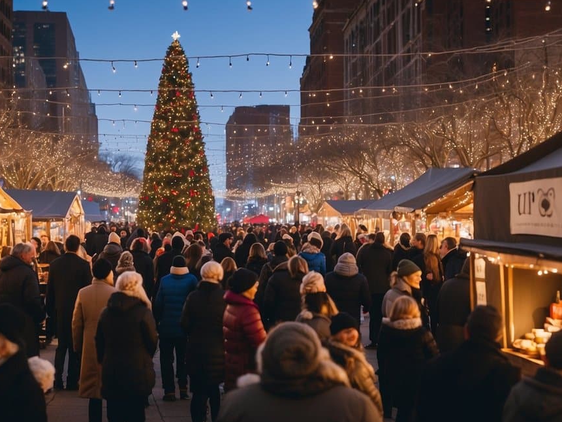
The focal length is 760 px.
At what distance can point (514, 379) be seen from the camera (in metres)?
4.67

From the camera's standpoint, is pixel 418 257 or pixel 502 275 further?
pixel 418 257

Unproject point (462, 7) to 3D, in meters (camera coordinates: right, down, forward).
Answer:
(18.81, -21.09, 79.27)

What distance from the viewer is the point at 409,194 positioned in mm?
19442

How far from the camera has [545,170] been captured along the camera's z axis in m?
6.32

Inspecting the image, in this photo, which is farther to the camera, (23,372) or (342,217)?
(342,217)

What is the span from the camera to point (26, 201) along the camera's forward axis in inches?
1157

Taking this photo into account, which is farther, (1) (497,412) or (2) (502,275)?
(2) (502,275)

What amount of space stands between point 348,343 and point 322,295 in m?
1.37

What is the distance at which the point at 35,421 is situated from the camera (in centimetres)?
358

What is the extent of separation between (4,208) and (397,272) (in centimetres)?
1226

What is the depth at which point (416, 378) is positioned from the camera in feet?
21.1

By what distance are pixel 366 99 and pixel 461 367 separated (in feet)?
141

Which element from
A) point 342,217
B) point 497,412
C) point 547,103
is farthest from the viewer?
point 342,217

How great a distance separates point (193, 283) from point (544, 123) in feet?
77.1

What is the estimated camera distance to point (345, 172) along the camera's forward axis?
55.5 meters

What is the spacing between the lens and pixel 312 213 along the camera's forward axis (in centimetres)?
5874

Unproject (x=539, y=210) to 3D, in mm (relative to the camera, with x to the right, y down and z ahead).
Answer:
(2175, -2, 6435)

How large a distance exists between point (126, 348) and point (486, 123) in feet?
100

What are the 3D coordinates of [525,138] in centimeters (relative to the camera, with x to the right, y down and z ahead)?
(976, -290, 3050)

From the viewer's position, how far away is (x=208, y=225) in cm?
3978

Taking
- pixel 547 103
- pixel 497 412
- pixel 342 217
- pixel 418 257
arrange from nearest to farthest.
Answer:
1. pixel 497 412
2. pixel 418 257
3. pixel 547 103
4. pixel 342 217

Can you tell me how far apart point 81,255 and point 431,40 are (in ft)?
202
